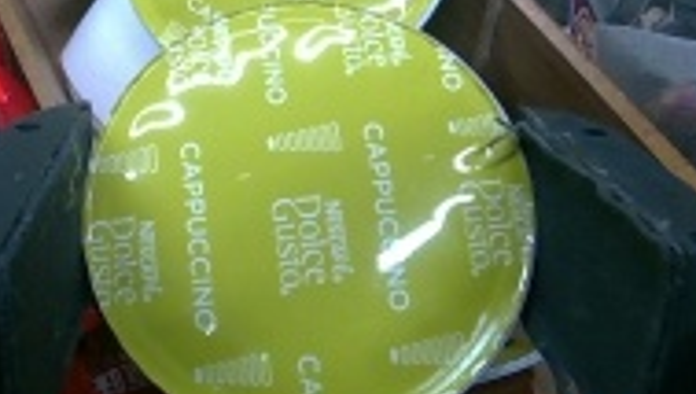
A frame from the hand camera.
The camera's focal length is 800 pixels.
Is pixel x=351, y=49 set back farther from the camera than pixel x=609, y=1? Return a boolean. False
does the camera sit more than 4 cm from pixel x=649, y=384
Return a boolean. True
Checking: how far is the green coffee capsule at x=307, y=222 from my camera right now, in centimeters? About 8.2 cm
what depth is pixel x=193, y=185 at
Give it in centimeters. About 8.3 cm
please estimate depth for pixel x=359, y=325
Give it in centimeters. About 8.1 cm
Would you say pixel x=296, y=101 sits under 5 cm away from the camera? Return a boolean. False
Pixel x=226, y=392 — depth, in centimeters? About 7.9 cm
